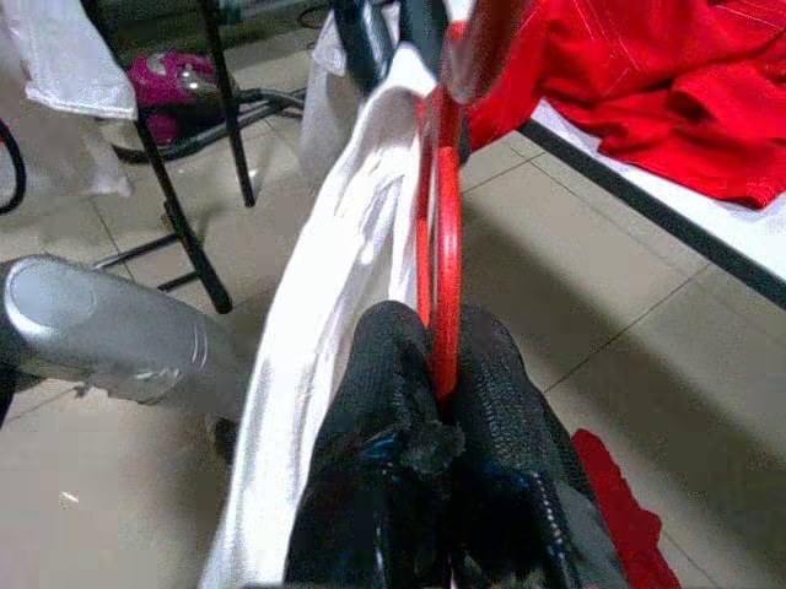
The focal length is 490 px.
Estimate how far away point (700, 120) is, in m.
0.323
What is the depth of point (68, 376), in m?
0.369
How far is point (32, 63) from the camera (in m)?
0.643
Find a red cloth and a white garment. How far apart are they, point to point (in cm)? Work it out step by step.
Red cloth: pixel (676, 80), depth: about 32.5 cm
White garment: pixel (75, 74), depth: about 67.3 cm
Offset across the image: about 64.5 cm
Depth offset = 67.3 - 32.5 = 34.8 cm
Distance = sqrt(offset across the image^2 + depth offset^2) = sqrt(64.5^2 + 34.8^2) = 73.3 cm
